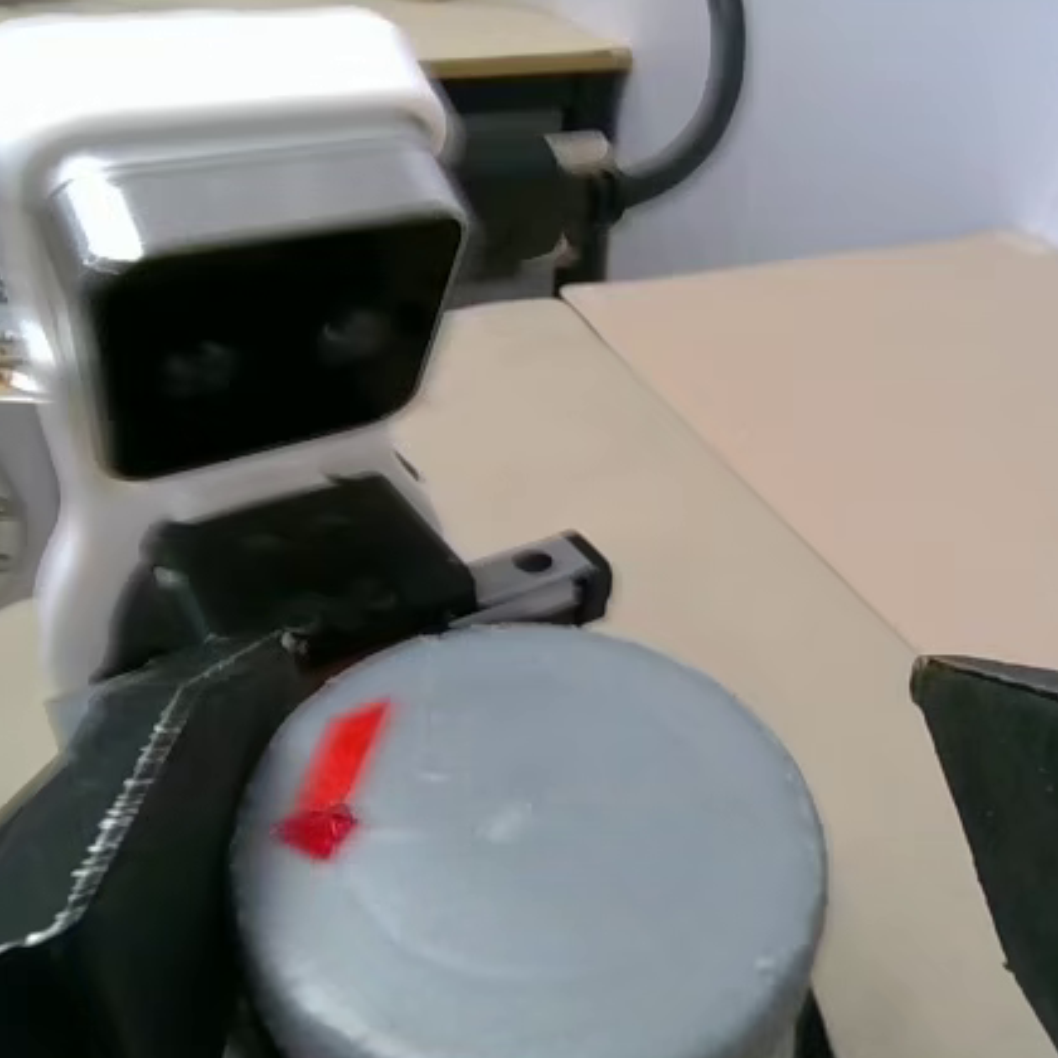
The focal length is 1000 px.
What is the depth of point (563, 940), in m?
0.07
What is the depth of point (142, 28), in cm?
9.5
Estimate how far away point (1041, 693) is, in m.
0.08
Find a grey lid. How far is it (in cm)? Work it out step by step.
Position in the image: (570, 895)
Opposite edges: (244, 811), (820, 925)
Size in the image = √((820 - 244)² + (925 - 811)²) = 587 px
Actual size ≈ 4.5 cm
Distance = focal length × actual size / size in the image = 1000 × 4.5 / 587 = 7.7 cm
